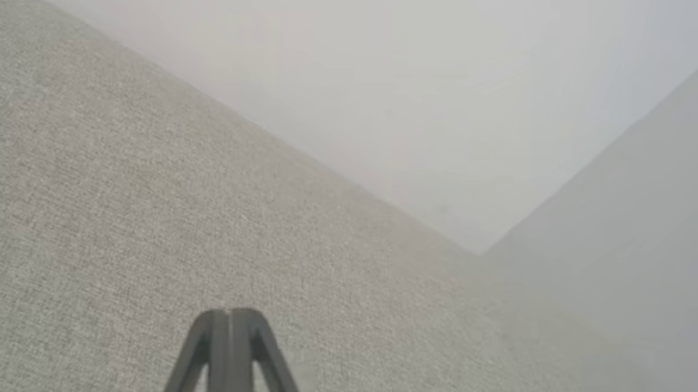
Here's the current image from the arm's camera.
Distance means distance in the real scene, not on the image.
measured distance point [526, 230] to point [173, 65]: 53.5 cm
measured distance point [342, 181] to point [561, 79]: 38.3 cm
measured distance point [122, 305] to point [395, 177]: 58.4 cm
